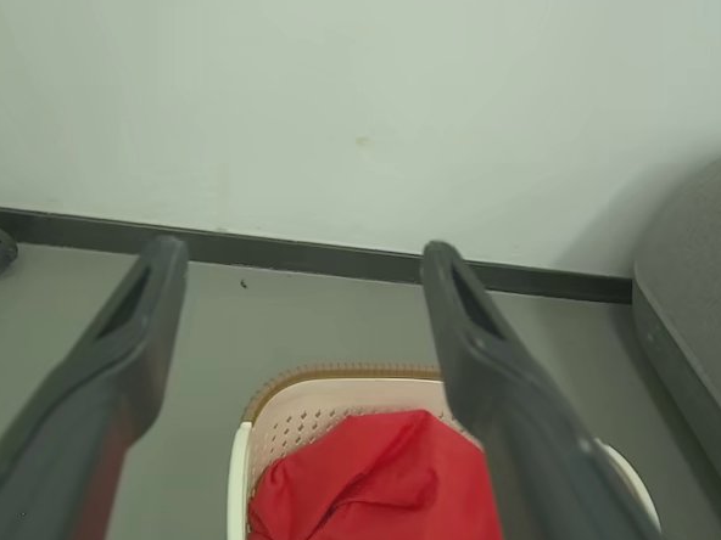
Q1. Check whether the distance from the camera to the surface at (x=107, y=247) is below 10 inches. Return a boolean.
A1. False

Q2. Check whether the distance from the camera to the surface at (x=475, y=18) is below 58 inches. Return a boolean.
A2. True

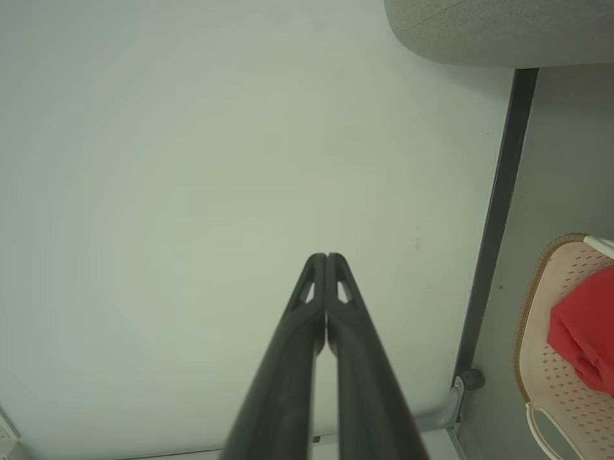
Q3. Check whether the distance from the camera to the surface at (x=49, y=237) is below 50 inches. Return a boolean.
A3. True

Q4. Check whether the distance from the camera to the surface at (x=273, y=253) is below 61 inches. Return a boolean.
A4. True

